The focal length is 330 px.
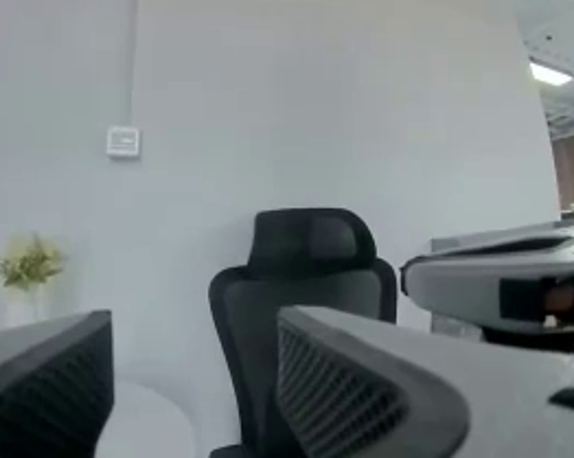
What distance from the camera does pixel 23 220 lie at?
693mm

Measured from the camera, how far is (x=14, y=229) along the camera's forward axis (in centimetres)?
68.3

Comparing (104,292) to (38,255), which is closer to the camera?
(38,255)

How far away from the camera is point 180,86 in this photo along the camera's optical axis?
86.0cm

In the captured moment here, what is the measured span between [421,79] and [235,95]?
30.31 inches

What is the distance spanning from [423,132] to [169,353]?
43.94 inches

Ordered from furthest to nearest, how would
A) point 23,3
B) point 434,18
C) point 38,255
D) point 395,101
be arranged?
point 434,18
point 395,101
point 23,3
point 38,255

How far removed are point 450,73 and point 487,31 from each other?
492 mm

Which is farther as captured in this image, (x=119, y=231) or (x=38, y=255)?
(x=119, y=231)

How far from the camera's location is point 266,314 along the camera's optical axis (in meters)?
0.824

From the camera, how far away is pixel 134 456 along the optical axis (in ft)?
1.556

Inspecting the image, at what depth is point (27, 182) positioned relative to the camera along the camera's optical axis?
2.282 feet

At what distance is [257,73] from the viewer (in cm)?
95.2

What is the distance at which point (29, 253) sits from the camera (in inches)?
20.81

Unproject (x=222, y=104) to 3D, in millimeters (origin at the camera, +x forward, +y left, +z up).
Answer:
(906, 181, 365)

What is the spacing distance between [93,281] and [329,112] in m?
0.871

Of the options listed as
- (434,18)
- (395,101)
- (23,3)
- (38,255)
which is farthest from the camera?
(434,18)

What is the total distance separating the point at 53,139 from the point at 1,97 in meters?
0.223

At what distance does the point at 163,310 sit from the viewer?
0.834 metres

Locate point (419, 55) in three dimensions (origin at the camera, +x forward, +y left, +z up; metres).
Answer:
(1.223, -0.567, 0.665)

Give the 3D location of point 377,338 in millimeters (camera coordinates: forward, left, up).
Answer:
(104, -28, -34)

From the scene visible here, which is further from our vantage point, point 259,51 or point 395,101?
point 395,101

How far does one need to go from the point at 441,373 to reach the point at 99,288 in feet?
2.853
